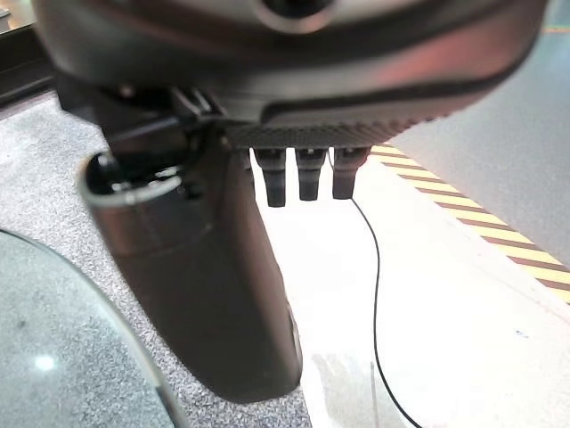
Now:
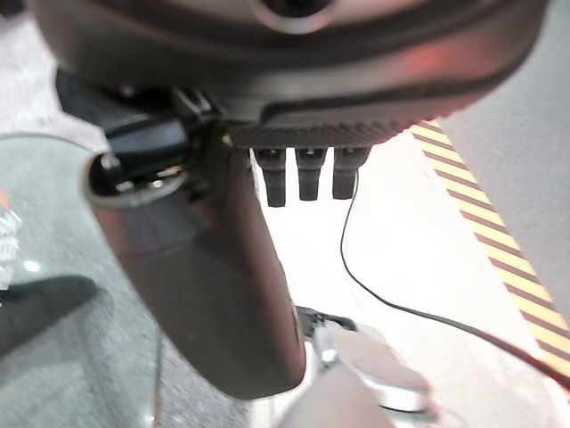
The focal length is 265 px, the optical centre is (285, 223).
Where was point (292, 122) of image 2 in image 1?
on the gripper
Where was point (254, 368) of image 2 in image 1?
on the gripper
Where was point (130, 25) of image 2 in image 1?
on the gripper
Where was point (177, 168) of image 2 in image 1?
moved
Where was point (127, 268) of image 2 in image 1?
on the gripper
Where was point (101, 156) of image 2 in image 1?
on the gripper
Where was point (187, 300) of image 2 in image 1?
on the gripper
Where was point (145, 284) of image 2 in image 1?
on the gripper
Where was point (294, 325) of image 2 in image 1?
on the gripper
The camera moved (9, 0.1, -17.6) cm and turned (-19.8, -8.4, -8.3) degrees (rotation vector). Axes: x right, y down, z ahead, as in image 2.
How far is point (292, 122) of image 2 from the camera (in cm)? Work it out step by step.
Match in image 1: it moves with the camera, so can't triangulate
Depth by eye ≈ 5.5 cm
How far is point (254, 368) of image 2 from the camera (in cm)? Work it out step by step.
Match in image 1: it moves with the camera, so can't triangulate
Depth by eye ≈ 9.0 cm
